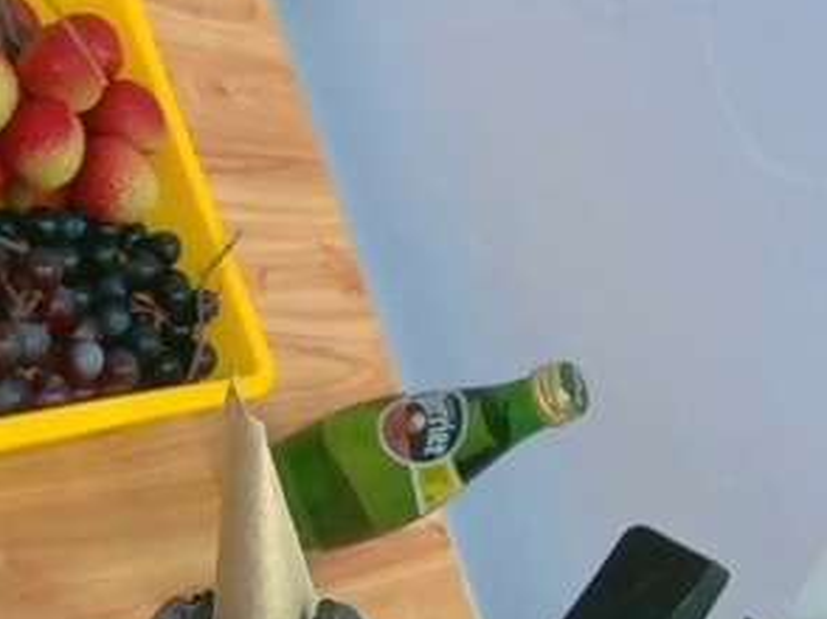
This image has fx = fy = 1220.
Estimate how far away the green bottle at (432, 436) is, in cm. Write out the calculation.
Actual size ≈ 4.9 cm
Endpoints: (418, 394), (453, 493)
Size in pixels = √((453 − 418)² + (493 − 394)²) = 105 px
Distance from the camera = focal length × actual size ÷ size in pixels = 1220 × 4.9 ÷ 105 = 56.9 cm
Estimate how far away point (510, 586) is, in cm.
83.0
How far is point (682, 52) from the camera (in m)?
0.723
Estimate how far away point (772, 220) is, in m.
0.703
